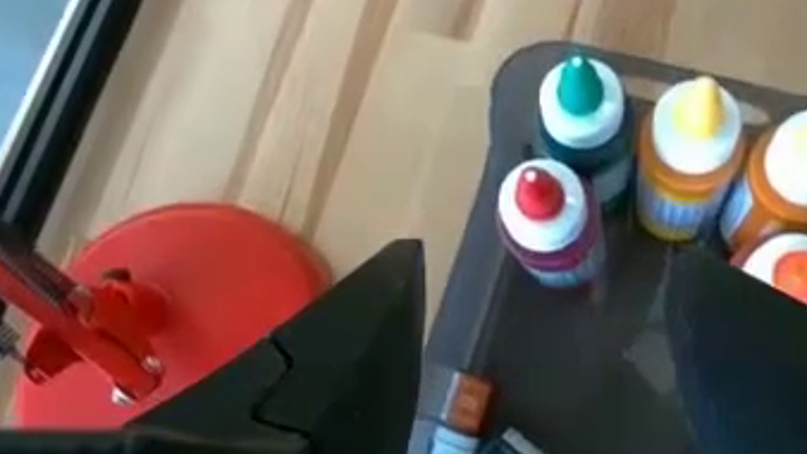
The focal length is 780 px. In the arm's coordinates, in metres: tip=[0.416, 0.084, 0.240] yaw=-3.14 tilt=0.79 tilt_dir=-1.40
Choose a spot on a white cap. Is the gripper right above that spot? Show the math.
White cap: pixel (550, 235)
Going straight down, the gripper lands at: (612, 425)
Offset right in the image ≈ -0.013 m
Offset up in the image ≈ 0.048 m
Image right, in the arm's axes = (cos(yaw), sin(yaw)) = (cos(-3.14), sin(-3.14)) = (-1.000, -0.002)
Image up, in the arm's axes = (-sin(yaw), cos(yaw)) = (0.002, -1.000)
Move = offset right × image right + offset up × image up = -0.013 × (-1.000, -0.002) + 0.048 × (0.002, -1.000) = (0.013, -0.048) m
Goal = tip + move = (0.416, 0.084) + (0.013, -0.048) = (0.429, 0.036) m
Distance to move = √(0.013² + (-0.048)²) = 0.050 m
Lined up (within 0.02 m)? 0.050 ≥ 0.02, so no
